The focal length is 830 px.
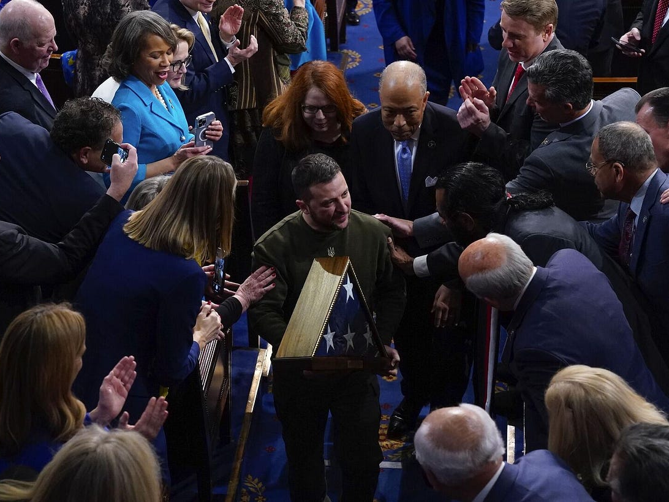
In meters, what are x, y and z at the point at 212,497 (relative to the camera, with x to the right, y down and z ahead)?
(-0.49, 0.99, 3.35)

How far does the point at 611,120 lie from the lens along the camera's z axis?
10.7 ft

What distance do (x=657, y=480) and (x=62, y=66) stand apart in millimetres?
3938

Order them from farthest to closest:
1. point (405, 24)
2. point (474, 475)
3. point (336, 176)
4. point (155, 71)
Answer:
point (405, 24) > point (155, 71) > point (336, 176) > point (474, 475)

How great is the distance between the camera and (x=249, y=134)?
15.0ft

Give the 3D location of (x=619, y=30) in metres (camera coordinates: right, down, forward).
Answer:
(1.85, -1.43, 5.42)

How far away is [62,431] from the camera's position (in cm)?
211

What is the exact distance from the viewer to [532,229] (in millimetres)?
2859

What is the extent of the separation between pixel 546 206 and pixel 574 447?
1050mm

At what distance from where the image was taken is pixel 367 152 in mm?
3361

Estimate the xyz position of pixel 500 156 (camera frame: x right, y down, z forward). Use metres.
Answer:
(0.68, -0.38, 3.39)

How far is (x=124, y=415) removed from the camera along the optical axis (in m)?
2.25

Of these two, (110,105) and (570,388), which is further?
(110,105)

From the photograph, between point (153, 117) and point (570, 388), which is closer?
point (570, 388)

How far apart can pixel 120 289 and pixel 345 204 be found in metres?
0.85

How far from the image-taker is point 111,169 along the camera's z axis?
290 centimetres

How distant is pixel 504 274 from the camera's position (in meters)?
2.52

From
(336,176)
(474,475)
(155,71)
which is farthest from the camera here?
(155,71)

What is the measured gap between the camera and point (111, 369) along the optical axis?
2.55m

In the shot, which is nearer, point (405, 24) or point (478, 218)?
point (478, 218)

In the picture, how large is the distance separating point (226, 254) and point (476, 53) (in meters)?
3.24

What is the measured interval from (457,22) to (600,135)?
2524 mm

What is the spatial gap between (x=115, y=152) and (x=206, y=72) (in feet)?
4.09
